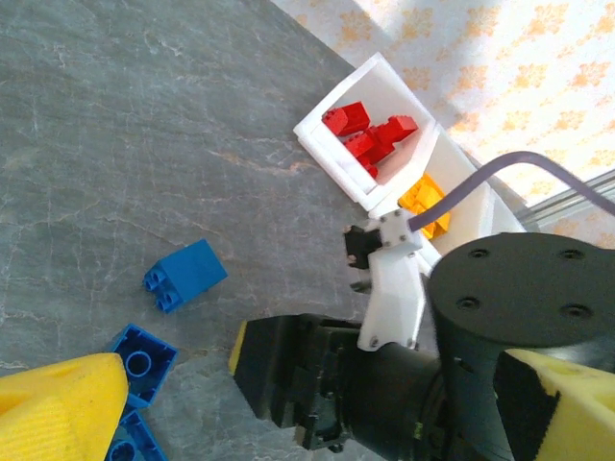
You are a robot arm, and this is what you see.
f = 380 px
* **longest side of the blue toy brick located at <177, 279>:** 1.9 in
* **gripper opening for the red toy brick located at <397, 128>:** 1.2 in
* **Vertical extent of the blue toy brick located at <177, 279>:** 1.2 in
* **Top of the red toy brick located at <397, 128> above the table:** 2.8 in
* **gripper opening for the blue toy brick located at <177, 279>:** 1.2 in
